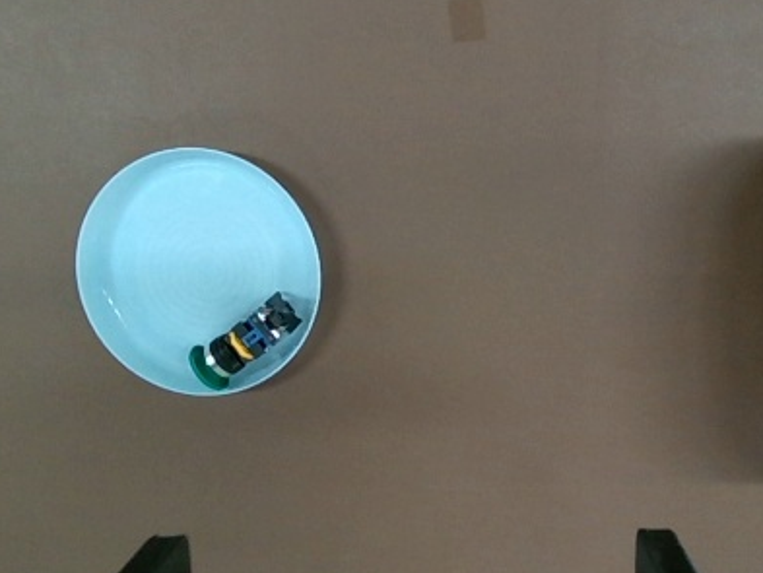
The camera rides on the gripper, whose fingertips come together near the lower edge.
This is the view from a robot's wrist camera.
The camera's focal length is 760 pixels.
The gripper's remaining advance to be level with the light blue plate near (191, 237) is 15.7 in.
The lateral and vertical move bringing the gripper in line with the light blue plate near (191, 237) is 7.7 in to the left and 1.8 in up.
